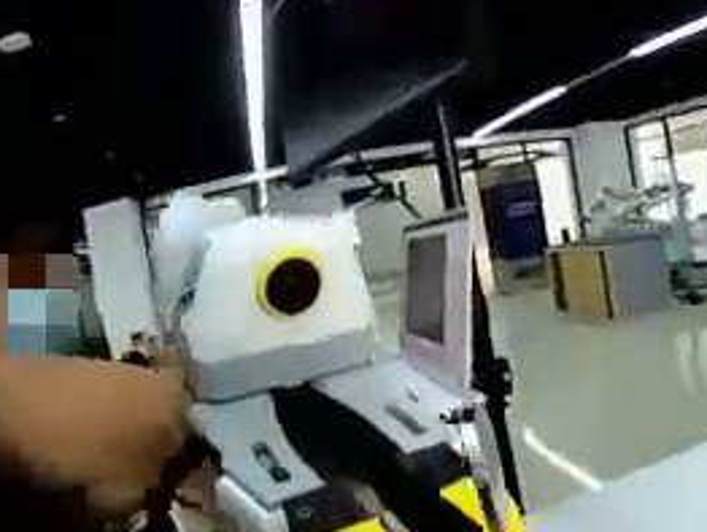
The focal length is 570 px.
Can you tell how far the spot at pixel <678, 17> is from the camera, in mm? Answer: 4016 mm
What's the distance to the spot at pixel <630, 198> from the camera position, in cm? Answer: 561.4 cm
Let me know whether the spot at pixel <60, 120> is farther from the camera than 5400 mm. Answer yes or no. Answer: no
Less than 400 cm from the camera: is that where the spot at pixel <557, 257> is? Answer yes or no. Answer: no
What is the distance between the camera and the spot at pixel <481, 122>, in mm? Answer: 6640 mm
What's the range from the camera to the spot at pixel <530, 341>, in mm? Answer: 5199 mm
